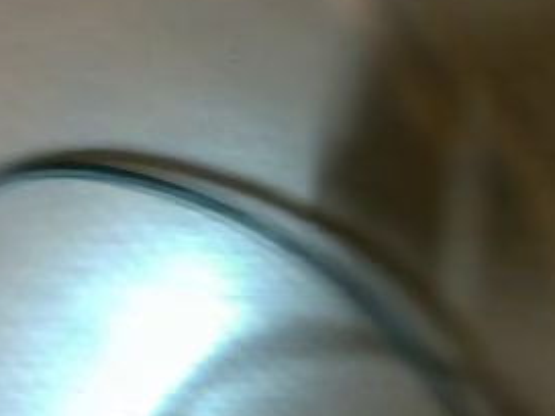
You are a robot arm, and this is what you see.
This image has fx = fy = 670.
How far from the camera would you say the surface at column 182, row 249 is? -> 0.177 meters
Say the depth of the surface at column 311, row 174. -> 0.166 meters
Distance of the surface at column 529, row 325 from camera < 0.3 meters? -> yes
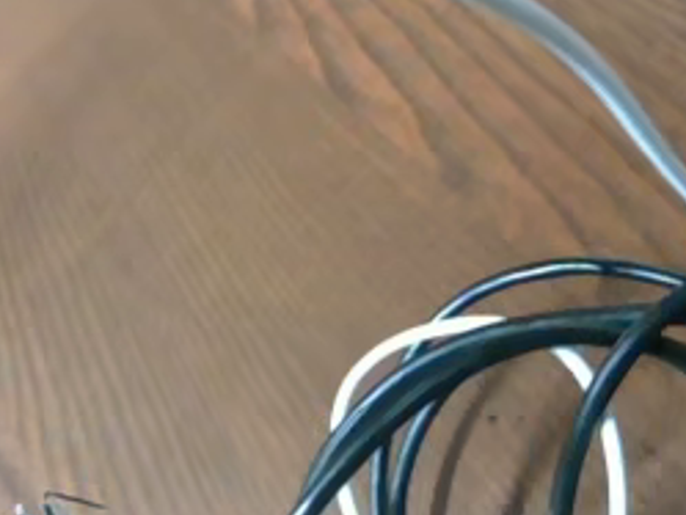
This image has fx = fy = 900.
How far from the camera would you say the surface at column 163, row 298 is? -> 0.355 meters
Say the depth of the surface at column 117, row 285. -> 0.377 meters
Distance of the surface at column 243, row 172 from camera < 0.23 meters? -> no
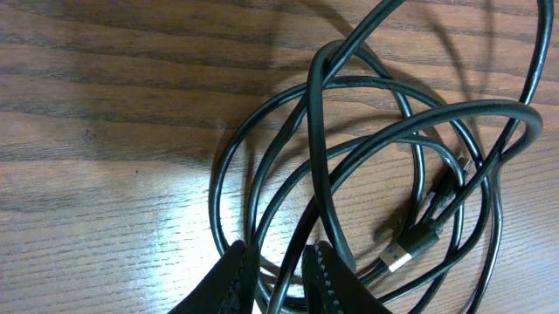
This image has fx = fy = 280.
How far from the camera would you say the surface at column 102, row 96 is? -> 0.101 meters
Say the depth of the surface at column 281, row 236. -> 0.141 meters
Distance of the surface at column 197, row 260 from camera < 0.3 meters? -> yes
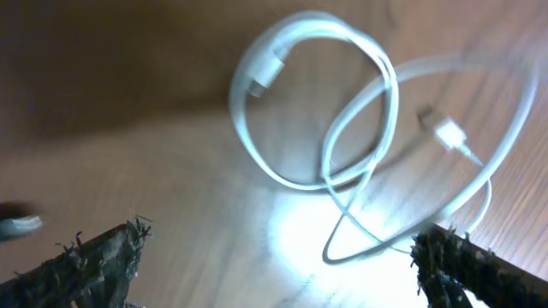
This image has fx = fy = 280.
How far from the camera would you say the surface at column 492, row 196 is? -> 0.216 meters
Say the depth of the surface at column 373, row 197. -> 0.191 meters
Distance of the surface at column 454, row 125 from camera < 0.1 meters? -> no
